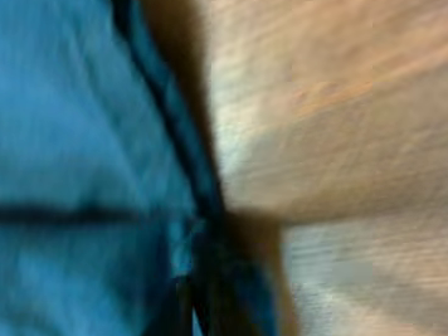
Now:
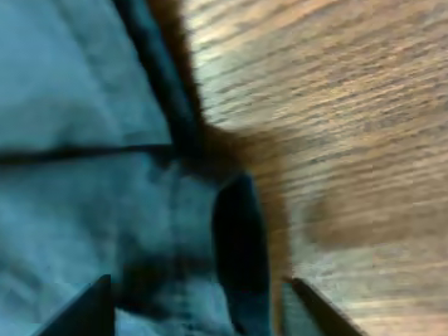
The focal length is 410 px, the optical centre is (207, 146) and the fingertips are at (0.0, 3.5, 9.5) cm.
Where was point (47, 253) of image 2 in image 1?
[71, 311]
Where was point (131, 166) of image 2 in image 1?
[154, 235]
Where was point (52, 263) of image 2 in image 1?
[75, 320]
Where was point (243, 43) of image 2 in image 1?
[264, 132]
